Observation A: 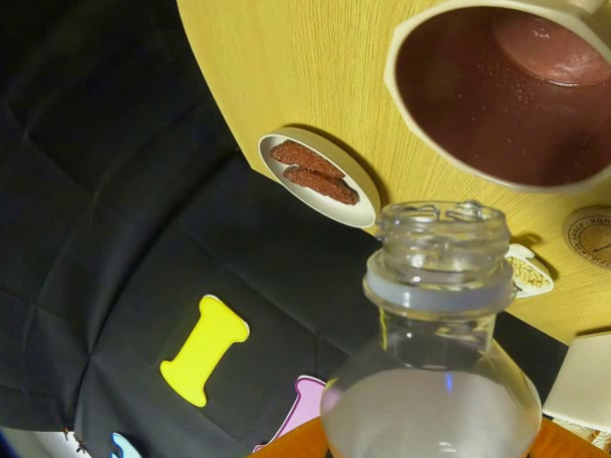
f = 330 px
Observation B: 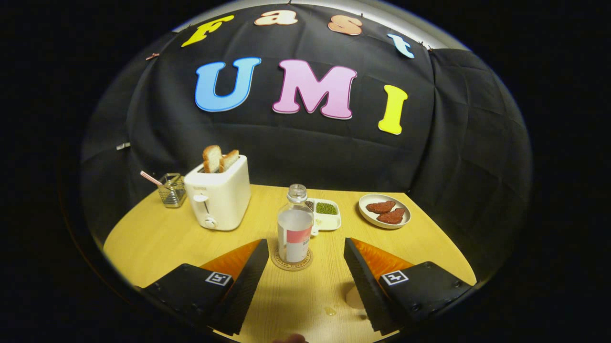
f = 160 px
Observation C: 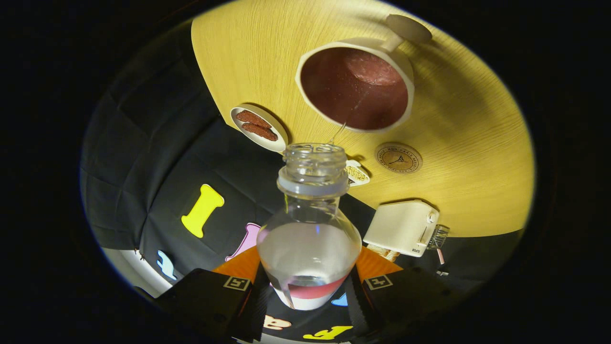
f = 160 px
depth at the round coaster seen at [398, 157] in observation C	0.262 metres
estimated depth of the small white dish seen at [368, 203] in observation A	0.440 metres
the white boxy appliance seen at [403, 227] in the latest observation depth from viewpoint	0.320 metres
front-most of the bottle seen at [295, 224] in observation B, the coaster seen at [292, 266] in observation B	The bottle
